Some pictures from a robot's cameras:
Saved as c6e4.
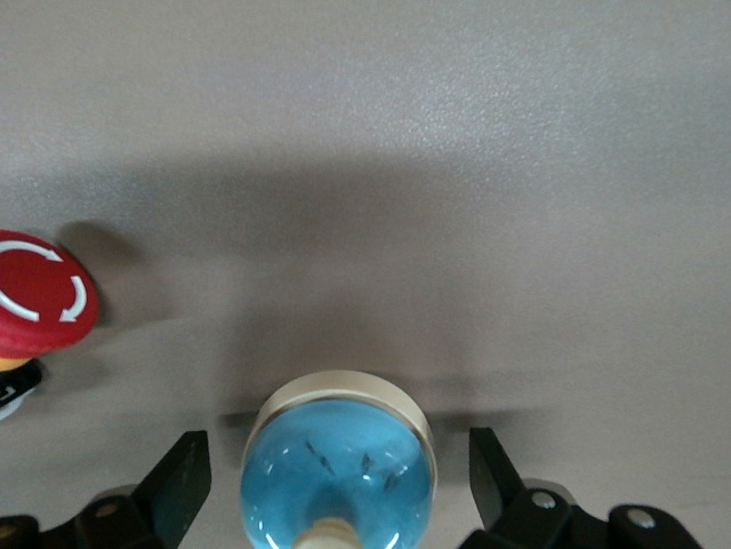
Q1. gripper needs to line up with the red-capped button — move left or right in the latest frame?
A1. left

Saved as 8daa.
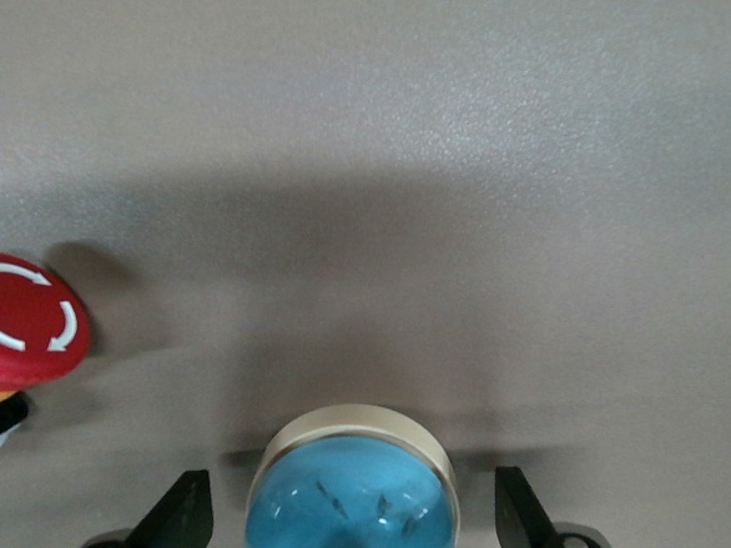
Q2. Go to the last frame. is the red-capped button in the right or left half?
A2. left

